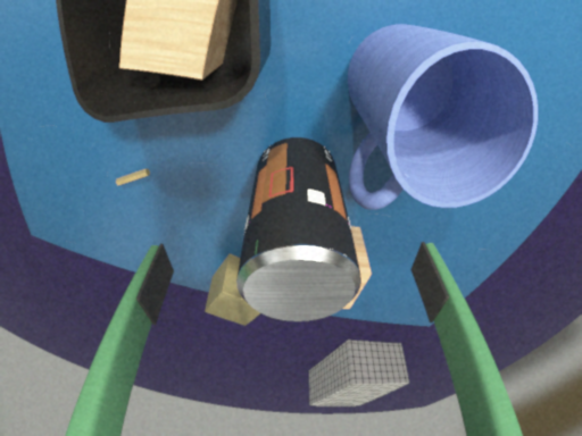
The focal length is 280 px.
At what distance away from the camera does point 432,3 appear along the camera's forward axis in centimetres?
13.9

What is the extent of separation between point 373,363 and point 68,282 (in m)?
2.15

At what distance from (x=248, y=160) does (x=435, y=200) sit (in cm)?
15.0

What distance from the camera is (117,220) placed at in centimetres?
27.2

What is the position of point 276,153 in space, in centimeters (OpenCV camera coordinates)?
(-1.0, -4.5, 19.6)

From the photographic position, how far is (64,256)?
49.99 inches

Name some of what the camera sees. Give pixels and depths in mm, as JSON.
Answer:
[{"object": "mug", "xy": [440, 117], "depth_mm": 189}, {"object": "can", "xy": [298, 235], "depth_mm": 129}, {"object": "block", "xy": [229, 295], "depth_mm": 268}, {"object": "cube", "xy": [176, 35], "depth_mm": 116}]

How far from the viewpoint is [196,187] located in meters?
0.25

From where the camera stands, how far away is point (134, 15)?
0.10 m

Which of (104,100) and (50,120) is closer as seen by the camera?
(104,100)

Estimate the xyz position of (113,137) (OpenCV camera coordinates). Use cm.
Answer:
(-15.7, -7.1, 20.8)

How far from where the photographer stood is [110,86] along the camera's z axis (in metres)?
0.14

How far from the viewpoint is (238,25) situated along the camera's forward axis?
0.507ft

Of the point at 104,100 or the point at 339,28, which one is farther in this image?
the point at 339,28

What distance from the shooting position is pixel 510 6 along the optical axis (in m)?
0.13

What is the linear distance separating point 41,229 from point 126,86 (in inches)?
11.36

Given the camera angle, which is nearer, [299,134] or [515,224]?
[299,134]

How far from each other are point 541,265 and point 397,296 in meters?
1.82
